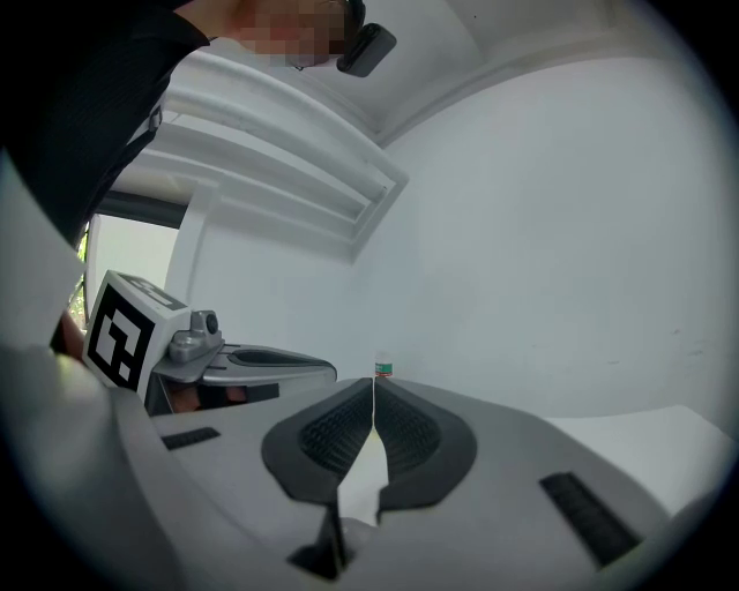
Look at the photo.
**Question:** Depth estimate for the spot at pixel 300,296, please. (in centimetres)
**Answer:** about 100.0 centimetres

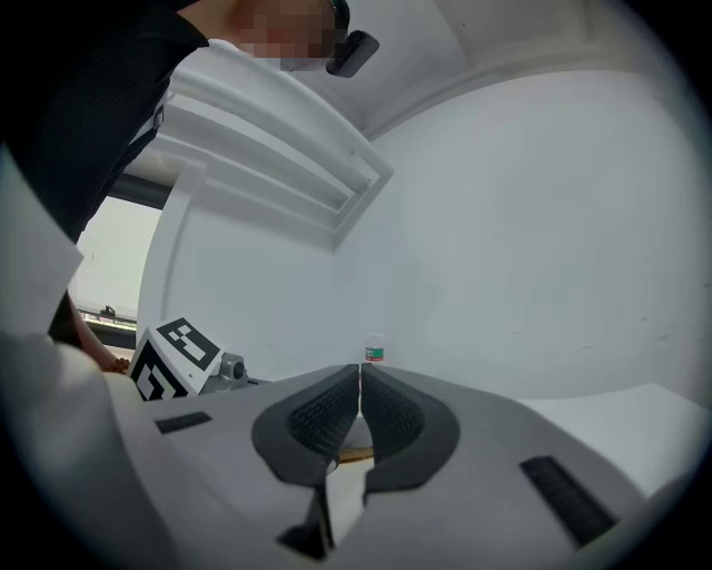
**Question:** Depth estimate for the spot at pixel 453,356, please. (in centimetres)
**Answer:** about 58.4 centimetres

